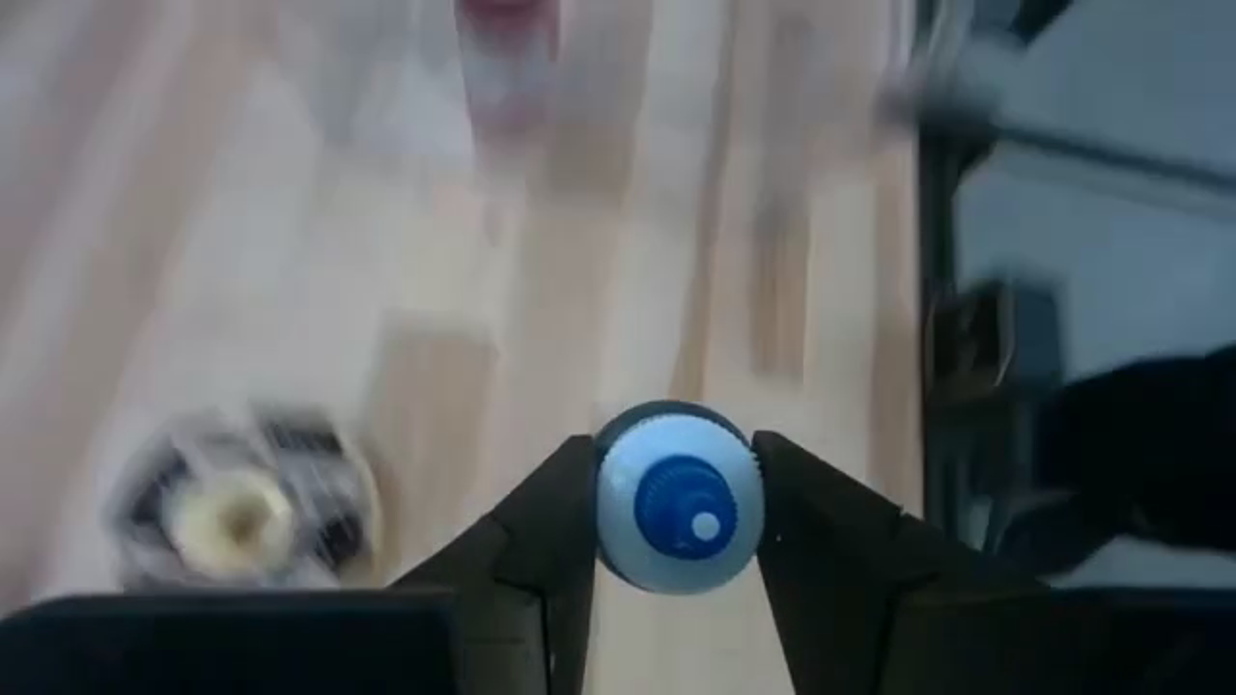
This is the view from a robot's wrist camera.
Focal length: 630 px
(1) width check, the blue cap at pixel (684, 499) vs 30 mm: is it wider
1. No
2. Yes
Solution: 1
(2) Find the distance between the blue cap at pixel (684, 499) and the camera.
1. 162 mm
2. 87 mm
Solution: 2
